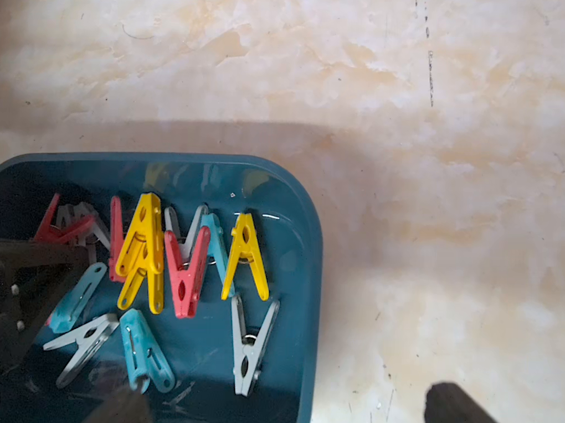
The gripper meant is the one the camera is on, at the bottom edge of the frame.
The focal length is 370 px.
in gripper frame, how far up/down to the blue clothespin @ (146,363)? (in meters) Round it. It's 0.11 m down.
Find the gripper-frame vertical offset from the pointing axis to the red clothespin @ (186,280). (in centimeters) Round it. It's 6 cm down.
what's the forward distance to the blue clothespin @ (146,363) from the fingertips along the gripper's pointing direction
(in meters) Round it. About 0.11 m along the axis.
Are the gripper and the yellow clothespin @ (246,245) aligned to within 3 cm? no
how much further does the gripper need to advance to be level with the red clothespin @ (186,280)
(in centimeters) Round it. 13 cm along the approach axis.
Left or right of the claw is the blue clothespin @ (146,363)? The blue clothespin @ (146,363)? left.
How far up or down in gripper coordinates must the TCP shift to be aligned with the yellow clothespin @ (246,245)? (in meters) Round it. Shift 0.05 m down.
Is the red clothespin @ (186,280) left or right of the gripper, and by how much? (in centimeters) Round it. 6 cm to the left.
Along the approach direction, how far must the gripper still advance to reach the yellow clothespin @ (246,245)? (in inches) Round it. Around 6 in to go.
